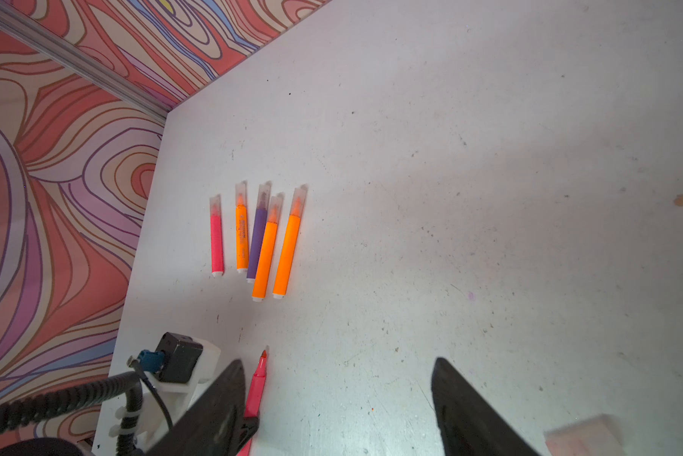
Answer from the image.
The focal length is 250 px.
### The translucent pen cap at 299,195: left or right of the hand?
left

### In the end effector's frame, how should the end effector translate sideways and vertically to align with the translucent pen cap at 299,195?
left by 4.1 centimetres / down by 2.9 centimetres

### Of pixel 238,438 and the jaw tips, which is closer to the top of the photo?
the jaw tips

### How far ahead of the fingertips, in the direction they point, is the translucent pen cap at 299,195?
25.6 centimetres

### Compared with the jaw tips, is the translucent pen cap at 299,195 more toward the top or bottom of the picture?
top

